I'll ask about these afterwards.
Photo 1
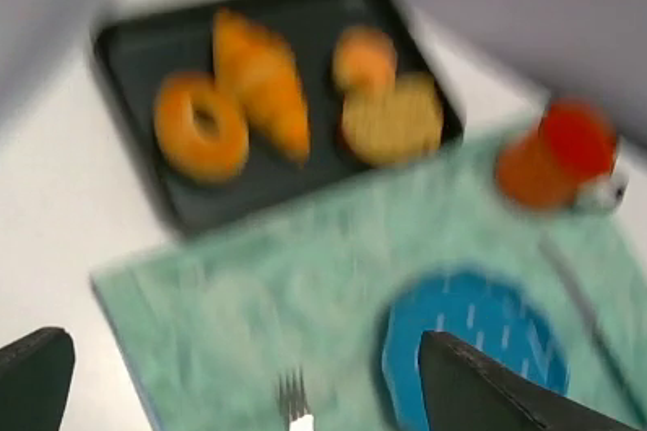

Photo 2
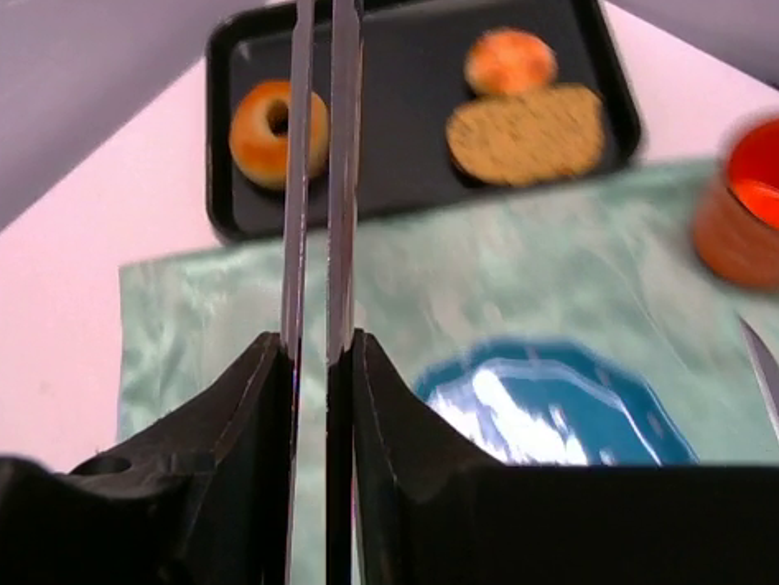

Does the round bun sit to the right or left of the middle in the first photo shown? left
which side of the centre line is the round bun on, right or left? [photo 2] right
